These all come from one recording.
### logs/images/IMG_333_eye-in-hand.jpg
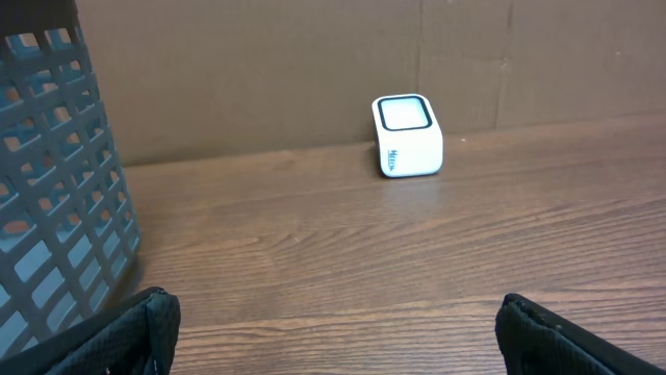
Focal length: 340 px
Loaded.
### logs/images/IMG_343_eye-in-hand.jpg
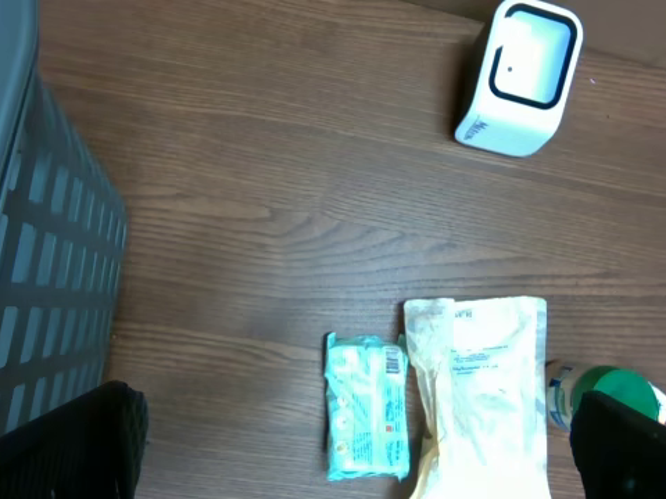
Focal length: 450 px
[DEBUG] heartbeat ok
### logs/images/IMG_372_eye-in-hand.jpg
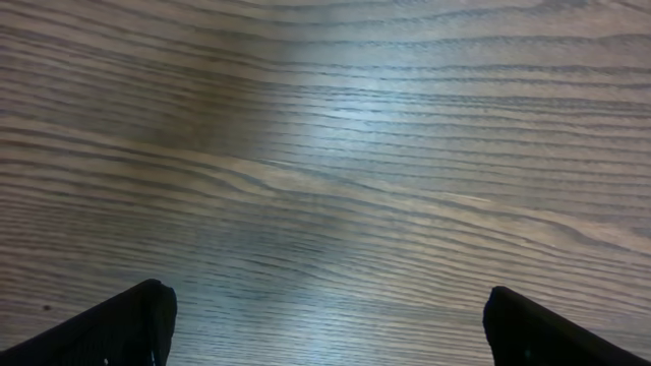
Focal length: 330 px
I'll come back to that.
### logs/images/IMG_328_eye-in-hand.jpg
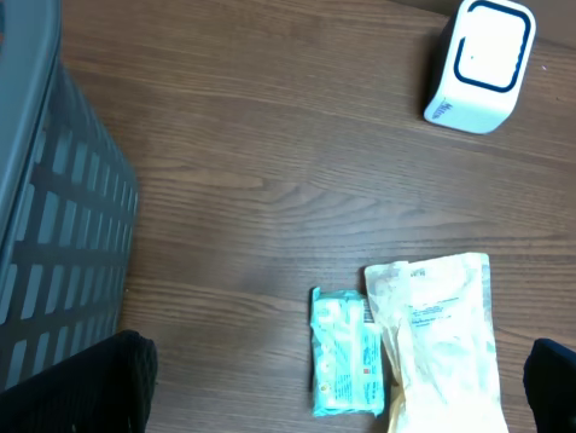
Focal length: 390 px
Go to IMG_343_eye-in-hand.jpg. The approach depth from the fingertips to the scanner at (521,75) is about 372 mm.
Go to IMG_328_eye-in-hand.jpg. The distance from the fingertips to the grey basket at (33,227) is 164 mm.
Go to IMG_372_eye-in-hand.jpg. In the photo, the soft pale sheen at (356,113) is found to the right of the gripper.
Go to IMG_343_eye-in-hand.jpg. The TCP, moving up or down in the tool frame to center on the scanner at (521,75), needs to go 35 mm up.
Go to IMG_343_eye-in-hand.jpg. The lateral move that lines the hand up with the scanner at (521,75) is 152 mm to the right.
